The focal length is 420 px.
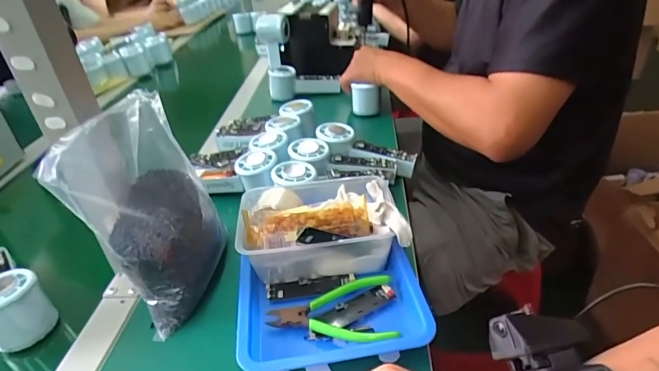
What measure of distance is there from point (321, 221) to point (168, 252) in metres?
0.149

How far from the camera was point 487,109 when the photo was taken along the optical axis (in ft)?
1.750

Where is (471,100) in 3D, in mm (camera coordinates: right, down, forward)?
(185, -111, 538)

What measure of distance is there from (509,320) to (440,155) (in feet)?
1.847

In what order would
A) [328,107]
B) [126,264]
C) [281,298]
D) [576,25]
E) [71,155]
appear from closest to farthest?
[71,155], [126,264], [281,298], [576,25], [328,107]

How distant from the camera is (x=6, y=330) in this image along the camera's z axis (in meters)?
0.399

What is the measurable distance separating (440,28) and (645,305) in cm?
84.6

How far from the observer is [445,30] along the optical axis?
111.6 cm

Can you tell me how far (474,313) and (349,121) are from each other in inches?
22.04

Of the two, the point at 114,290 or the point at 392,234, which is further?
the point at 114,290

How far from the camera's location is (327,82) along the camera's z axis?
86.8cm

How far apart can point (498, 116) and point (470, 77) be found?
0.074m

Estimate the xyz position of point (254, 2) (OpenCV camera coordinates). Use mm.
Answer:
(-392, -957, 2163)

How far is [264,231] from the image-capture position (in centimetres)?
41.9

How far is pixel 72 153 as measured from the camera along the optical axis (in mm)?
343

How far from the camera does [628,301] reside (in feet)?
3.301

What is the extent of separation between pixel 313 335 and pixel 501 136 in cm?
35.5

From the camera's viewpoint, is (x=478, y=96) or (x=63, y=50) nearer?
(x=63, y=50)

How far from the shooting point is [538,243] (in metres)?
0.747

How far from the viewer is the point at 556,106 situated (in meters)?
0.541

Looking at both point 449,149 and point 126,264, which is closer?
point 126,264

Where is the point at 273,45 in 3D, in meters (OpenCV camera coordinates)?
(-0.124, -0.310, 0.920)

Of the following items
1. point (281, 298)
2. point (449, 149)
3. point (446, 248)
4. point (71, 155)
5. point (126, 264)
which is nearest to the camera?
point (71, 155)
